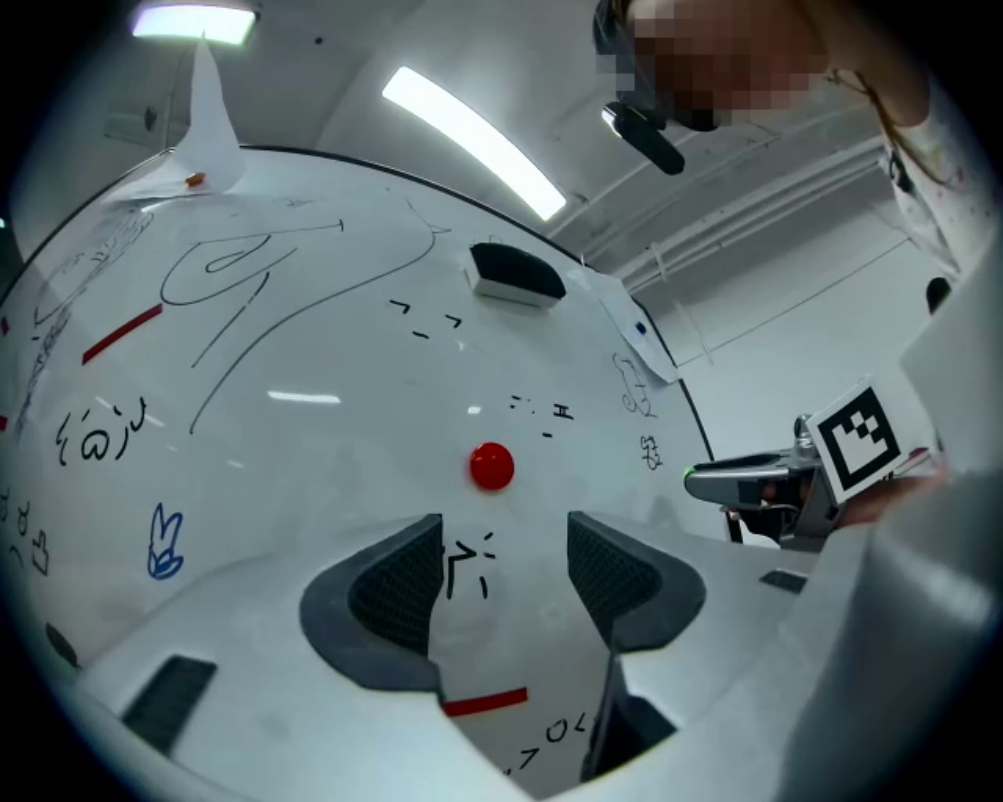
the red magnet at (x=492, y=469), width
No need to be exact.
0.03 m wide.
